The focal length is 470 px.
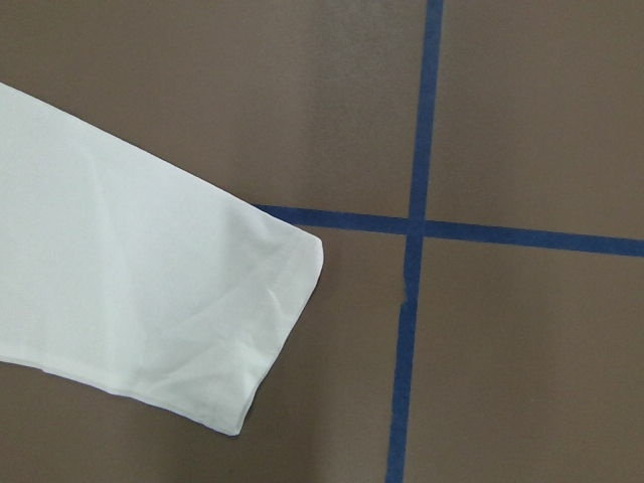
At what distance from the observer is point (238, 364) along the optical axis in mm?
270

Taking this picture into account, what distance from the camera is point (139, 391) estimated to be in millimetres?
273

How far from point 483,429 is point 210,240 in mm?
193

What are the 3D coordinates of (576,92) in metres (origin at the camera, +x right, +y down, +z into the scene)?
(0.153, -0.089, 0.281)

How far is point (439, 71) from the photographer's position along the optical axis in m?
0.284

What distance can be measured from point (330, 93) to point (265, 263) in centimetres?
11.1

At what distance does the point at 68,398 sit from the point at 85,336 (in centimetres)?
3.8

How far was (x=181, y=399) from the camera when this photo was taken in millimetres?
272

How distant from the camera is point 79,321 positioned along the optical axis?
0.910 feet

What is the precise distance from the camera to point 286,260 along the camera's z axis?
10.86 inches

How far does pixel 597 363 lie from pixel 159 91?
1.008 feet

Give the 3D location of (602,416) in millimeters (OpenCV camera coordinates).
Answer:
(160, 101, 265)

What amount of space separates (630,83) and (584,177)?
2.58 inches

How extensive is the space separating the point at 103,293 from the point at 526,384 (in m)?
0.254

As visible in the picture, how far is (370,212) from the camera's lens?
27.8 centimetres

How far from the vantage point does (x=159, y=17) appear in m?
0.292

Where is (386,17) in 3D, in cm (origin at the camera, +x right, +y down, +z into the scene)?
(3.9, -13.7, 28.7)

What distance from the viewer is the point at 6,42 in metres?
0.293
